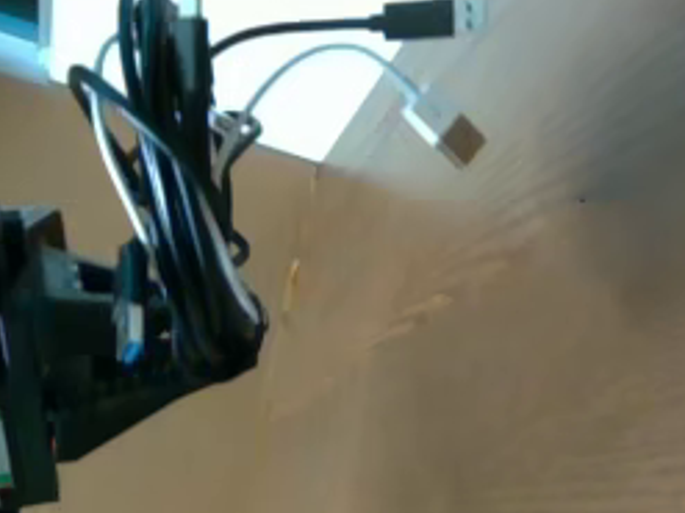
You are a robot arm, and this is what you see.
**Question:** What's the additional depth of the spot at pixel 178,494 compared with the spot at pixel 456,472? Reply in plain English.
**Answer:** The difference in camera distance, the spot at pixel 178,494 minus the spot at pixel 456,472, is 0.485 m.

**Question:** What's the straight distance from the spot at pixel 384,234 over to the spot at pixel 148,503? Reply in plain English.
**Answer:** Measured point to point, the spot at pixel 384,234 and the spot at pixel 148,503 are 0.428 m apart.

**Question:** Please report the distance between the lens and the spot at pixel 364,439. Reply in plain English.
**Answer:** The spot at pixel 364,439 is at a depth of 0.674 m.

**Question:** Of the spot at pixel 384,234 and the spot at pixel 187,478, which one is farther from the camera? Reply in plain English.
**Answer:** Of the spot at pixel 187,478 and the spot at pixel 384,234, the camera is farther from the spot at pixel 187,478.

